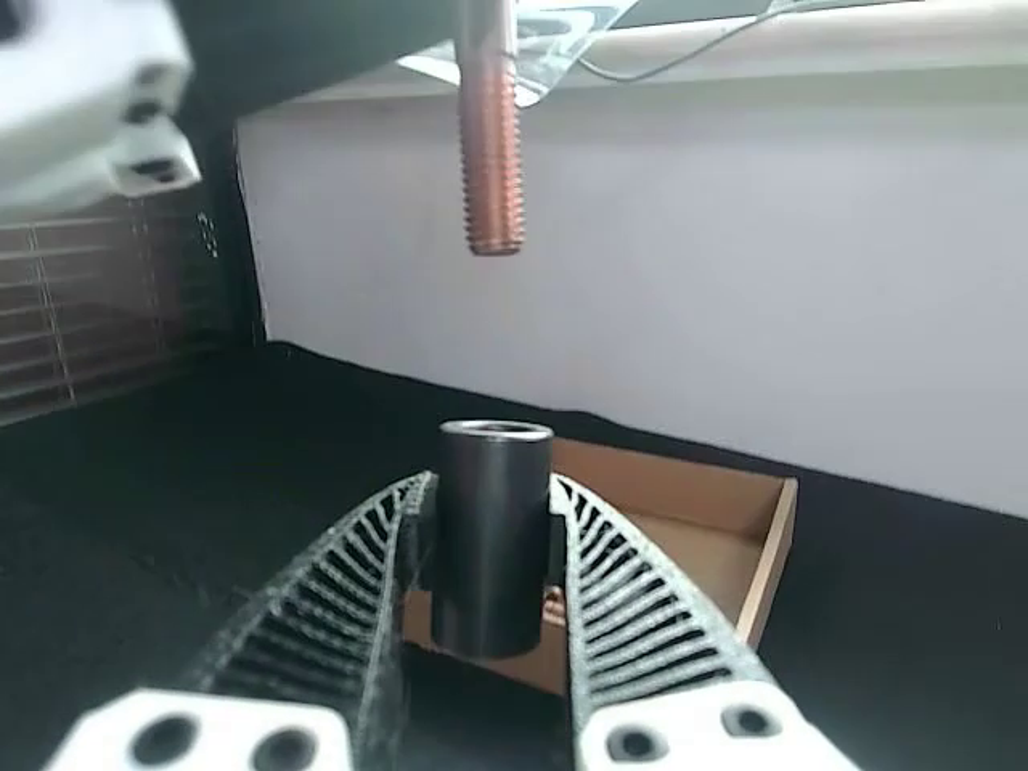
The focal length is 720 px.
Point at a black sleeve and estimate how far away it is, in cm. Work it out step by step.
Location: (497, 540)
Opposite edges: (437, 536), (549, 544)
Size in the image = √((549 − 437)² + (544 − 536)²) = 112 px
Real size ≈ 2.0 cm
Depth = focal length × real size / size in the image = 720 × 2.0 / 112 = 12.9 cm
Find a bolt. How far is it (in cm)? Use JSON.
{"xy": [487, 146], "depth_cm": 11.9}
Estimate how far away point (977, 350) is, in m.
0.420
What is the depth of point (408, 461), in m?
0.507
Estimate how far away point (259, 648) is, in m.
0.087
